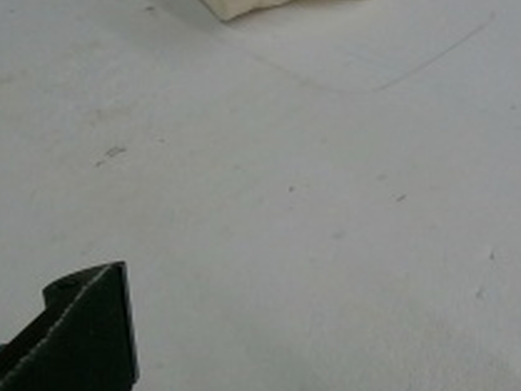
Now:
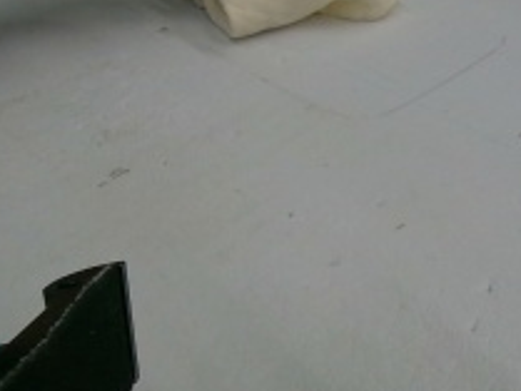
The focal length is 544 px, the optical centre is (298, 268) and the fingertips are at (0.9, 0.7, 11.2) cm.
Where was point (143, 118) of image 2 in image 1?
[136, 96]
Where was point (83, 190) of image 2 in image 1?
[80, 169]
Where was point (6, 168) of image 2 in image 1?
out of view
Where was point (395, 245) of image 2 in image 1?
[396, 216]
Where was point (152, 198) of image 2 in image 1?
[150, 176]
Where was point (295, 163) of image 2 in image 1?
[293, 138]
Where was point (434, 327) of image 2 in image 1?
[440, 295]
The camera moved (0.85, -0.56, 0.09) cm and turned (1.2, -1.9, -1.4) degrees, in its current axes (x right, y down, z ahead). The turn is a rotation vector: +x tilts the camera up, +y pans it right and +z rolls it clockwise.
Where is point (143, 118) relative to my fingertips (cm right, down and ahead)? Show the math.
In image 1: (136, 96)
Lens distortion: small, but the parallax is too slight for a reliable depth
Depth by eye: about 27.3 cm
Right of the camera = (x - centre x) * depth / focal length = (143 - 298) * 27.3 / 544 = -7.8 cm
Down from the camera = (y - centre y) * depth / focal length = (118 - 268) * 27.3 / 544 = -7.5 cm
From the fingertips = (right, down, depth) - fingertips = (-7.8, -7.5, 27.3) - (0.9, 0.7, 11.2) = (-8.7, -8.2, 16.1) cm
Between the fingers? no
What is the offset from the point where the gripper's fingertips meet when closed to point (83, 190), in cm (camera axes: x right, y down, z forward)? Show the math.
In image 1: (80, 169)
Lens distortion: small
Corrected for the turn = (80, 169) rotated by (-1.2, 1.9, 1.4) degrees = (104, 177)
Parallax in x = 104 - 83 = 21 px
Pixels from centre = 104 - 298 = -194 px
Depth = (focal length * move right - pixels from centre * move ahead) / parallax = (544 * 0.85 - (-194) * 0.09) / 21 = (462.4 - (-17.46)) / 21 = 479.86 / 21 = 22.9 cm
Right of the camera = (x - centre x) * depth / focal length = (83 - 298) * 22.9 / 544 = -9.1 cm
Down from the camera = (y - centre y) * depth / focal length = (190 - 268) * 22.9 / 544 = -3.3 cm
From the fingertips = (right, down, depth) - fingertips = (-9.1, -3.3, 22.9) - (0.9, 0.7, 11.2) = (-10.0, -4.0, 11.7) cm
Between the fingers? no
